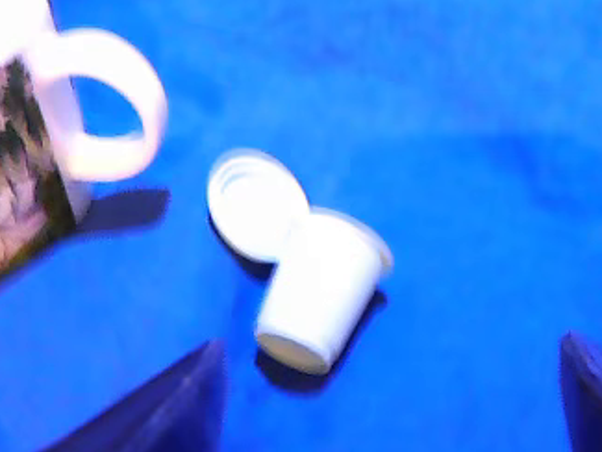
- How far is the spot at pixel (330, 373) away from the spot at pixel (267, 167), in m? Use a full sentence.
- Going straight from the spot at pixel (330, 373) to the spot at pixel (267, 167) covers 0.074 metres.
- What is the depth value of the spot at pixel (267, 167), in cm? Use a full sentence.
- Looking through the camera, the spot at pixel (267, 167) is about 28.1 centimetres away.
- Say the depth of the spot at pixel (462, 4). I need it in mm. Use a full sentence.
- Looking through the camera, the spot at pixel (462, 4) is about 318 millimetres away.
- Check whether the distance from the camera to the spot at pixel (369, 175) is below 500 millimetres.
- Yep
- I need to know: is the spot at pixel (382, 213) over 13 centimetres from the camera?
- Yep
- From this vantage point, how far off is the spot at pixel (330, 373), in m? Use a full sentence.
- Along the camera's viewing axis, the spot at pixel (330, 373) is 0.245 metres out.
